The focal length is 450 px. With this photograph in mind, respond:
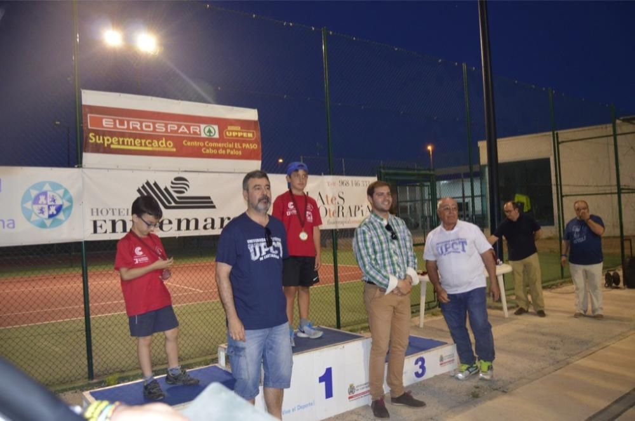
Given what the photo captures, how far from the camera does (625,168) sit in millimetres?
23531

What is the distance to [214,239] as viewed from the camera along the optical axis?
23.6 meters

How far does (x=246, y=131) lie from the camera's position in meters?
6.12

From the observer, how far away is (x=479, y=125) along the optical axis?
34.8 feet

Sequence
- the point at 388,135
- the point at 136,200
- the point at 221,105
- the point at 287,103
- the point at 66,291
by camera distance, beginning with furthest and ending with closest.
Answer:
the point at 66,291
the point at 388,135
the point at 287,103
the point at 221,105
the point at 136,200

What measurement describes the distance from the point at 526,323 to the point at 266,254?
590 centimetres

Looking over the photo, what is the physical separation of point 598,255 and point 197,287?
11.3 metres

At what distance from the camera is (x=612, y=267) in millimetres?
13742

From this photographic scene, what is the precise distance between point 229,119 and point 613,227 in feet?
77.4

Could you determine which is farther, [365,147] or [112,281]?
[112,281]

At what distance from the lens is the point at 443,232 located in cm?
541

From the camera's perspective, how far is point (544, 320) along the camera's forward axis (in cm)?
785

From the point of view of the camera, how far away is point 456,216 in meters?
5.31

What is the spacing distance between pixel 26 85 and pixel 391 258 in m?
5.35

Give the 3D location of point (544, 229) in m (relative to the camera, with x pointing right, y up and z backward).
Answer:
(12.72, -1.07, -25.38)

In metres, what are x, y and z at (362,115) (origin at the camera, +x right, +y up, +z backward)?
(0.84, 1.76, -8.41)

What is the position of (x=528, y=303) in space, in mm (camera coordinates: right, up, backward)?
(3894, -1727, -8375)

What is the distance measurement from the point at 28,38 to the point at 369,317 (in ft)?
12.9

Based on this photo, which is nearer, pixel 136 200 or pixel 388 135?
pixel 136 200

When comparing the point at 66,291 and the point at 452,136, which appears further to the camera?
the point at 66,291

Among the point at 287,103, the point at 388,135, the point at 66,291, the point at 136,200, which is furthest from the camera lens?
the point at 66,291

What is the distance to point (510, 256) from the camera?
28.1 feet

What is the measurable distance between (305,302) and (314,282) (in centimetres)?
27
